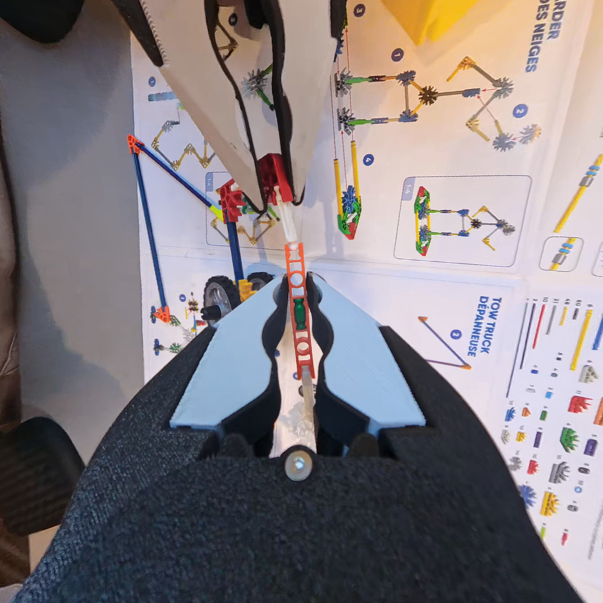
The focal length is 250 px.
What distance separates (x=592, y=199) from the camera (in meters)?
0.136

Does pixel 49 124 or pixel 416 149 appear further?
pixel 49 124

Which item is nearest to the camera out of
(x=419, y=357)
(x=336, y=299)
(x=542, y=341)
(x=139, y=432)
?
(x=139, y=432)

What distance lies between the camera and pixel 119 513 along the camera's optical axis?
0.045 meters

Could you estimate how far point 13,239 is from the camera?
0.876 ft

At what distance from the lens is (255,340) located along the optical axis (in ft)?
0.289

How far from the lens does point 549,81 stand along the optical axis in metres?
0.133

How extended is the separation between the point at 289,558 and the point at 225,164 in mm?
134

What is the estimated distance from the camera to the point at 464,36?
140 millimetres

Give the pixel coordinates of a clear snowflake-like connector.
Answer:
(298,421)

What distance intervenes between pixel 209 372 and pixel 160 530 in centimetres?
3.8

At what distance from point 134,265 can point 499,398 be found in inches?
11.91

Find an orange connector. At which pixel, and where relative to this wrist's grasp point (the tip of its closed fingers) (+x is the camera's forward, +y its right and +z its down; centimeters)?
[301,313], offset (-1.8, 0.0, 2.1)

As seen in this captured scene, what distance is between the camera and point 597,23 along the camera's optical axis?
0.125 meters

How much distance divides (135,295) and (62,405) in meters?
0.178

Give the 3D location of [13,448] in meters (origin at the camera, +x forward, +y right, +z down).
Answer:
(0.291, -0.331, 0.169)

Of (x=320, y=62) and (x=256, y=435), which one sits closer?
(x=256, y=435)

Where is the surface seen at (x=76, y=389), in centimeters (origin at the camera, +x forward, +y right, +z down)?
(27.7, -24.7, 9.7)

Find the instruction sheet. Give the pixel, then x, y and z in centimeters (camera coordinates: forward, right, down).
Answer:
(424, 287), at (16.6, 8.1, -0.9)

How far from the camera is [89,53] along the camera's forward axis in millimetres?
208

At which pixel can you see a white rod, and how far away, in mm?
[287, 222], 132 mm
